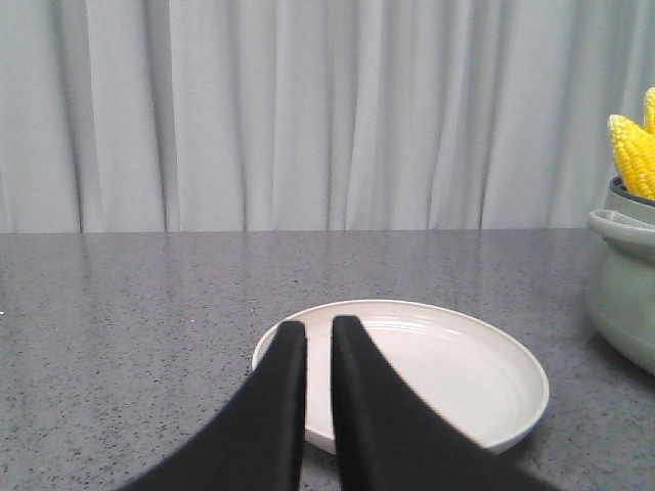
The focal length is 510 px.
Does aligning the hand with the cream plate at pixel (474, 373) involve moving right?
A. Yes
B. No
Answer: A
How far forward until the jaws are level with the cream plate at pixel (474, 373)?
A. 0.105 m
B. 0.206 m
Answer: B
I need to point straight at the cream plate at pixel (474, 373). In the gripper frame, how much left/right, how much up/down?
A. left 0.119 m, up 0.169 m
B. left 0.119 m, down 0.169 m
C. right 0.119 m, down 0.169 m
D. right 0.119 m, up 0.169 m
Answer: C
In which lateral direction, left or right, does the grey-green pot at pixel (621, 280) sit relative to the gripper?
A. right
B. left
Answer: A
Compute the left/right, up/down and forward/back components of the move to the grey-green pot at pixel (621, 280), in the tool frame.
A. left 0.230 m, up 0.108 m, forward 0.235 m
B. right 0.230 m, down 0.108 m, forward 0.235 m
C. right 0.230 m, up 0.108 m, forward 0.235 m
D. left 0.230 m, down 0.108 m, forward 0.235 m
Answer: B
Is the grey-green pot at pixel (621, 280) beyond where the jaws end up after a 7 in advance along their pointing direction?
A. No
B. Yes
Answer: B
